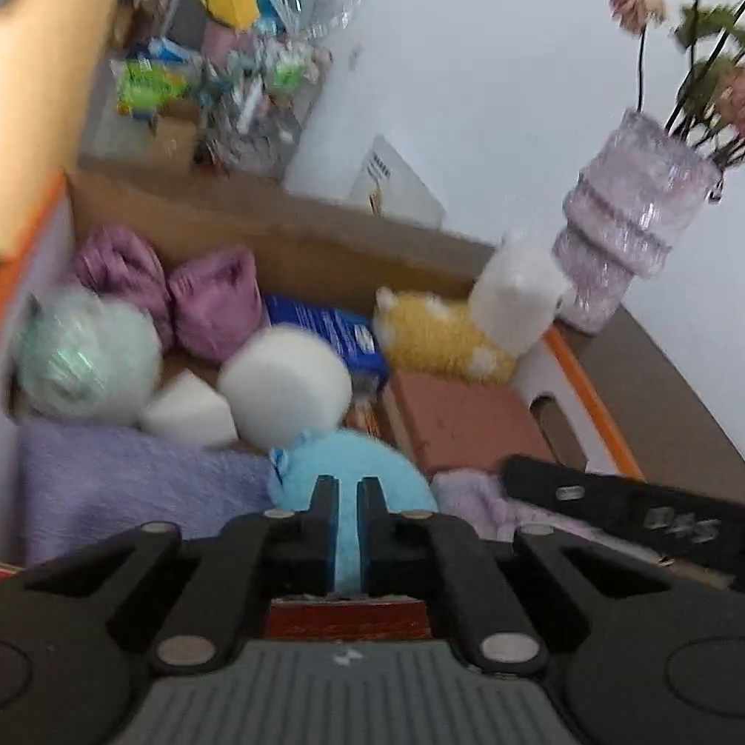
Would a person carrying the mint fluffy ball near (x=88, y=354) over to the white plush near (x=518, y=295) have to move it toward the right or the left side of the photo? right
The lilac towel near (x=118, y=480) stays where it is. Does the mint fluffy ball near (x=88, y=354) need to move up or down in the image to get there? down
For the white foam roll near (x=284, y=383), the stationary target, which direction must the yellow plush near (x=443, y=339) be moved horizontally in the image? left
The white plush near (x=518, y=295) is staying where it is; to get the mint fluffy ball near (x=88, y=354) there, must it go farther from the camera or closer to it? farther
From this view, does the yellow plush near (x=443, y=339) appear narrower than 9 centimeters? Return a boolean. true
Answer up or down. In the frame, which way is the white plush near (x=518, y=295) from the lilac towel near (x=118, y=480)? up
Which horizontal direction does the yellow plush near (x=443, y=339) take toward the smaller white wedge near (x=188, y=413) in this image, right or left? left
